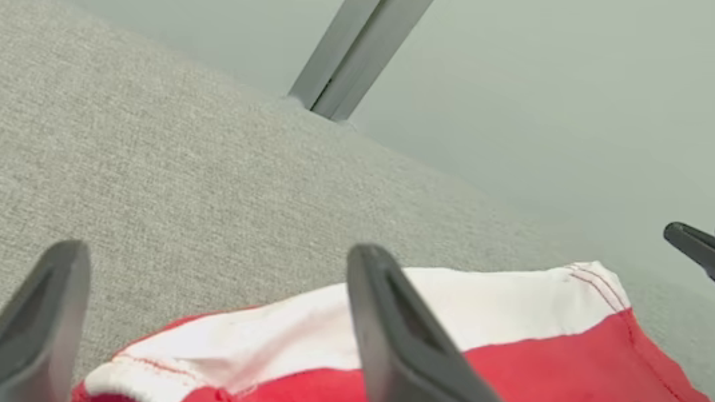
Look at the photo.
straight-line distance the point at column 2, row 30 to the point at column 422, row 381 (centimetres) ... 27.8
the point at column 123, row 251 or the point at column 422, row 381 in front ... point at column 422, row 381
the point at column 179, row 363 camera range (centimetres) ... 15.3
3D dist the point at column 561, row 335 to the point at column 632, row 299 (centimetres) ... 13.6
more distant: the point at column 2, row 30 or the point at column 561, row 335 ... point at column 561, row 335
the point at column 308, row 160 / the point at column 123, row 251 distance (centimetres) ... 14.4
